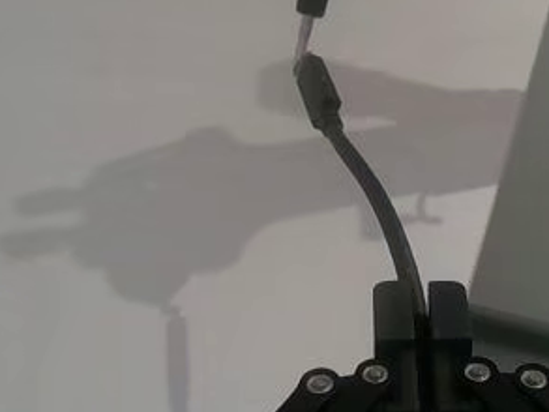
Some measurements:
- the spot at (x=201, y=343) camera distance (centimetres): 29.7
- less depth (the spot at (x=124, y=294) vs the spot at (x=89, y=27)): spot at (x=124, y=294)
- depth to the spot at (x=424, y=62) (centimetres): 46.2
